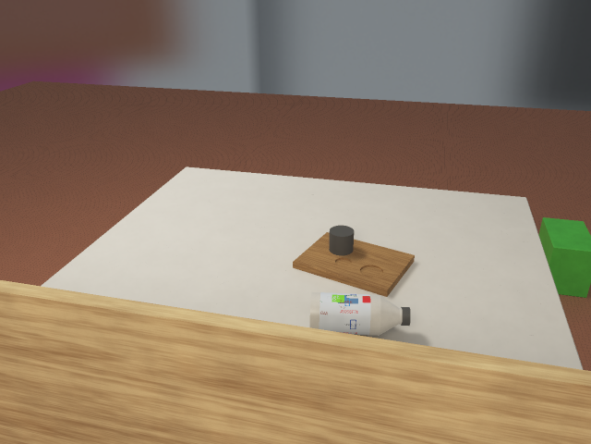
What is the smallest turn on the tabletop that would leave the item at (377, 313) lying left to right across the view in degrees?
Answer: 5
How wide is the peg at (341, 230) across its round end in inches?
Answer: 2.0
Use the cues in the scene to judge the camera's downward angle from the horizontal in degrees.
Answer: 27
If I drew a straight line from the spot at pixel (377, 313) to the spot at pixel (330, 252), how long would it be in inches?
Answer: 10.5
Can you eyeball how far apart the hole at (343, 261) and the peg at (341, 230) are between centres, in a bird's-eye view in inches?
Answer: 1.9
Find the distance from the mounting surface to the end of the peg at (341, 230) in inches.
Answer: 1.7
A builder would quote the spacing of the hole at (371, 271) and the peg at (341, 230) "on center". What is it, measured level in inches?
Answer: 3.9
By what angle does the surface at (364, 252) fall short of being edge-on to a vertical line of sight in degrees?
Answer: 90
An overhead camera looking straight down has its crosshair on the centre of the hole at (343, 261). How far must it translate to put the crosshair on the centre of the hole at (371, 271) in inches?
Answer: 2.5
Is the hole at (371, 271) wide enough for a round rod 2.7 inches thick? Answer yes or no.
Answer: no
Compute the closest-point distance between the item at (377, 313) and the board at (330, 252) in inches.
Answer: 2.9
